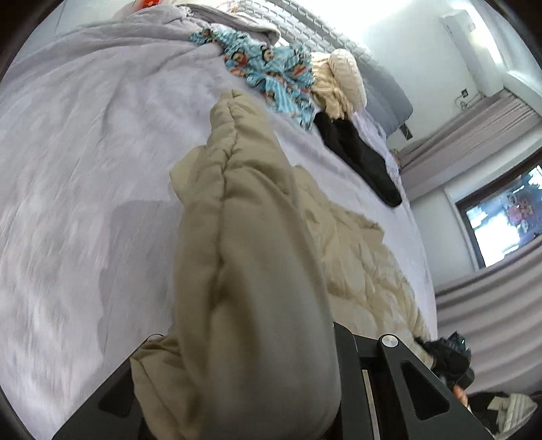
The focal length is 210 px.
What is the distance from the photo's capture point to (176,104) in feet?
0.914

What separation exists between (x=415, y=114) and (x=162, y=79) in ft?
7.368

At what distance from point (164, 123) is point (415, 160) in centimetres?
227.0

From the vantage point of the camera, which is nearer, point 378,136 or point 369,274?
point 369,274

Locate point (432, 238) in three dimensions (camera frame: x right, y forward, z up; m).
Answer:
(1.388, 1.398, -0.074)

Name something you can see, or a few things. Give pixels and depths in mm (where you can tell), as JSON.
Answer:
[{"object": "beige quilted puffer jacket", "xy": [251, 237]}, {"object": "grey bed cover", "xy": [85, 152]}, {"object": "black garment", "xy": [359, 159], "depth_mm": 661}, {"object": "window", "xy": [501, 217]}, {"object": "blue cartoon-print garment", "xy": [271, 74]}]

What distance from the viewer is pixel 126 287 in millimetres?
143

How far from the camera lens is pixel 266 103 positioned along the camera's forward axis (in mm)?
452

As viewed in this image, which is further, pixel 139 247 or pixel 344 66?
pixel 344 66

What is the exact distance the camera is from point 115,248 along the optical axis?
0.152 metres

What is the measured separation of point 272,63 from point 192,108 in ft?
1.192

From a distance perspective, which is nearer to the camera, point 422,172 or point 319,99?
point 319,99

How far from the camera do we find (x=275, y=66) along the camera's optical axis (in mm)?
483

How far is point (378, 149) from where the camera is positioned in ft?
4.060

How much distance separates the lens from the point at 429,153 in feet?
5.134

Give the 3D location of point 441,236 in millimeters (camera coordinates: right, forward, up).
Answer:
(1446, 1333, -62)

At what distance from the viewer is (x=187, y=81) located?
0.326m

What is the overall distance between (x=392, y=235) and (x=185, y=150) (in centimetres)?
71.4
